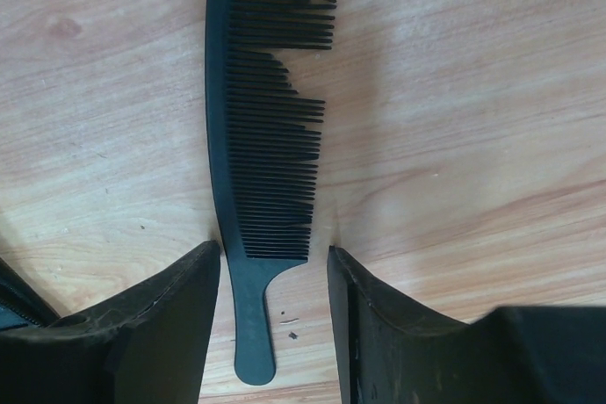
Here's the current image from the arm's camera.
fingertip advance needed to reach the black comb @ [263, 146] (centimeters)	1.1
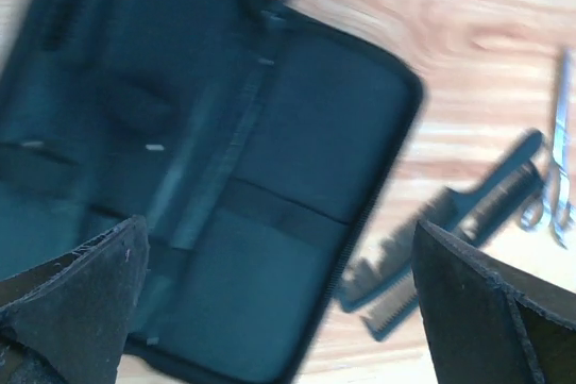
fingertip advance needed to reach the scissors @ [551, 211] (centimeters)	13.6
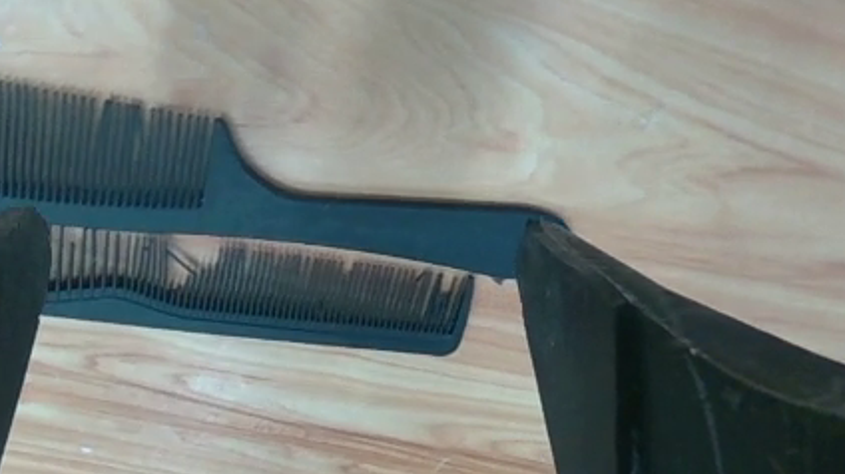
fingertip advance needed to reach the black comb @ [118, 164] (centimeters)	4.3
